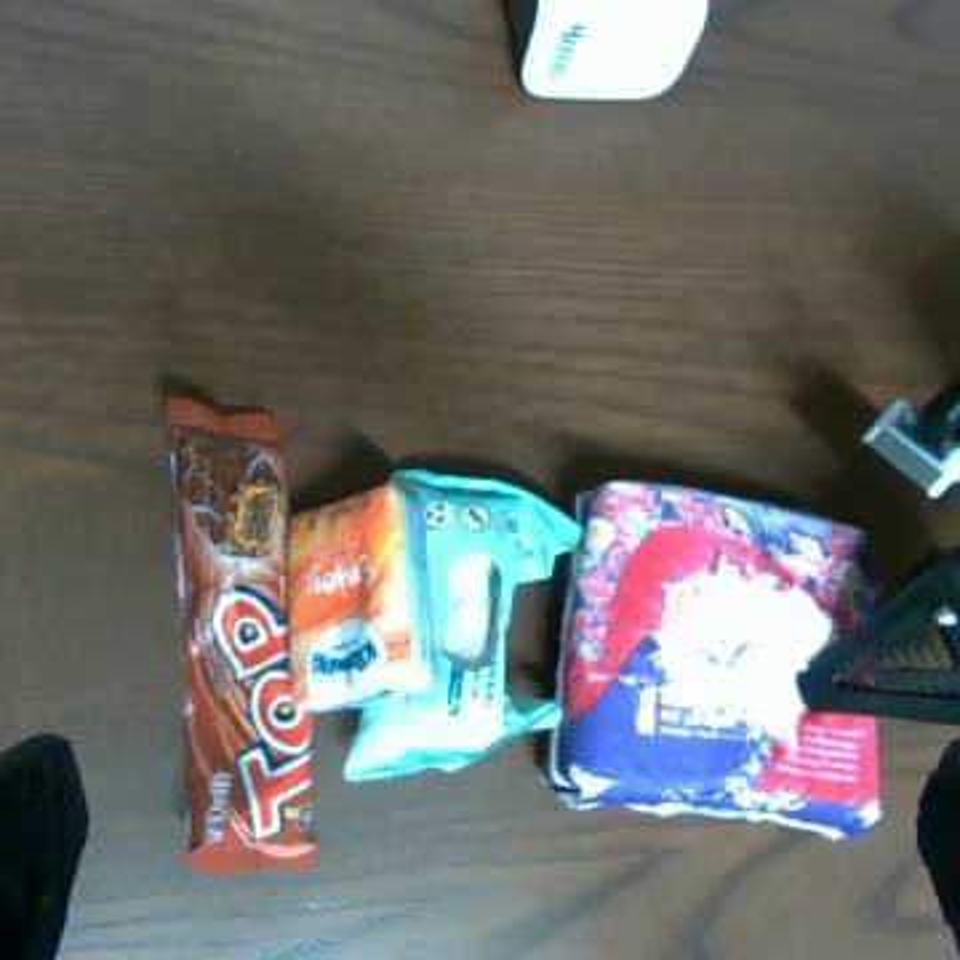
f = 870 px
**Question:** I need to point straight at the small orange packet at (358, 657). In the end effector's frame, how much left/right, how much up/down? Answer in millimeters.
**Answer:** It's 49 mm left and 117 mm down.

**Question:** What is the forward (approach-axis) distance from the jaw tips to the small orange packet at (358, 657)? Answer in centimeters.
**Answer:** Roughly 17.5 cm ahead of the tips.

